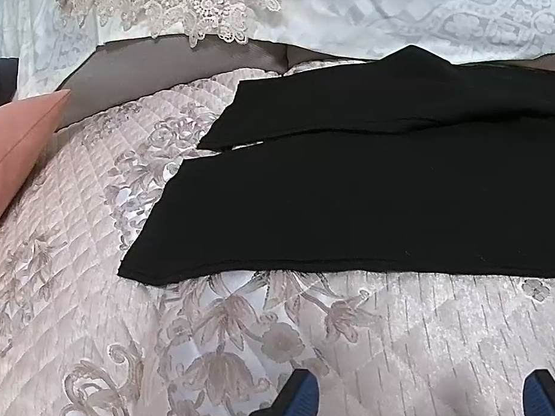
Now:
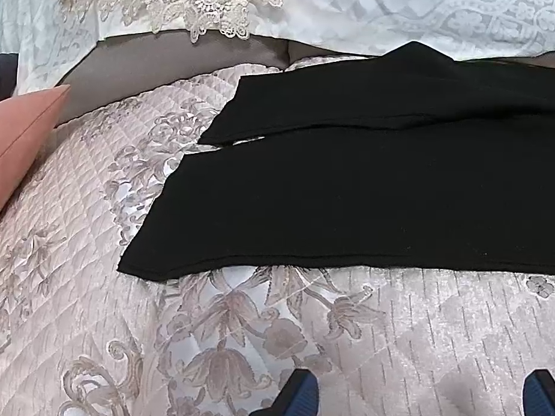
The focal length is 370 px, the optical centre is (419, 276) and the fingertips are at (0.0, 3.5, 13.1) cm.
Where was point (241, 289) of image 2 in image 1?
[240, 294]
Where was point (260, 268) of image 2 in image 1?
[259, 272]
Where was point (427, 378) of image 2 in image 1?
[423, 382]
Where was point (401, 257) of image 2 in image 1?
[397, 262]
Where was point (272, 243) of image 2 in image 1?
[270, 248]
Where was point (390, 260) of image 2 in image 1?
[386, 265]
